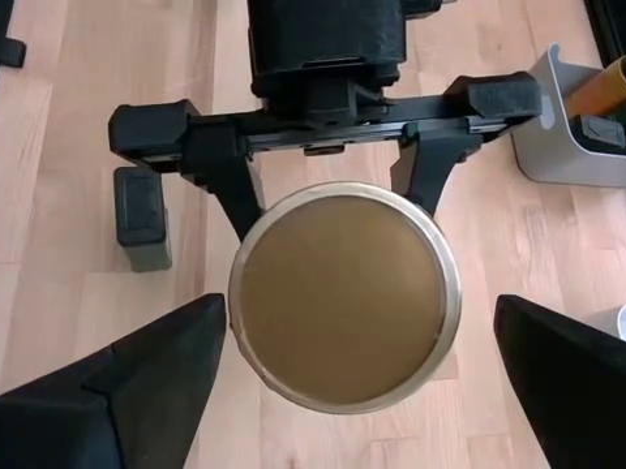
measured depth of the spot at pixel (x=537, y=188): 493 mm.
the spot at pixel (x=89, y=143) or the lid seen at (x=344, y=298) farther away: The spot at pixel (x=89, y=143).
the spot at pixel (x=64, y=102) distance from viewpoint: 383 mm.
far object the spot at pixel (x=94, y=54) vs the spot at pixel (x=351, y=201): The spot at pixel (x=94, y=54).
lens-to-spot at pixel (x=467, y=82) distance: 176 mm.
3D dist the lid seen at (x=344, y=298) to the spot at pixel (x=537, y=188): 469 mm.
